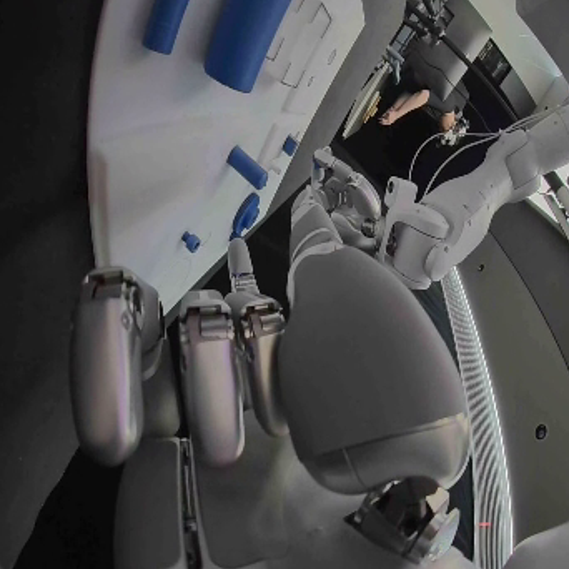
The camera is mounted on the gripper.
### Depth estimate for the spot at (207, 268), please. Measure in cm. A rough figure will do. Answer in JSON.
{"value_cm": 32}

### Depth estimate for the spot at (267, 77), please. Measure in cm. A rough figure will do. Answer in JSON.
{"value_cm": 17}

### Depth estimate for the spot at (147, 207), please. Measure in cm. A rough figure will do. Answer in JSON.
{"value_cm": 13}

### Depth estimate for the spot at (285, 165), please. Measure in cm. A rough figure will do. Answer in JSON.
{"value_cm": 39}

